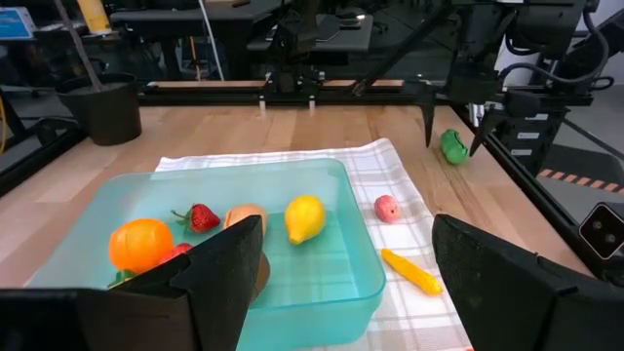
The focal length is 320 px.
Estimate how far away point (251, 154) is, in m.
0.516
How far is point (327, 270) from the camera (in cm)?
31.4
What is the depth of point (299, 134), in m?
0.581
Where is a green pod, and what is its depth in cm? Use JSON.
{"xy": [453, 146], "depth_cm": 47.8}
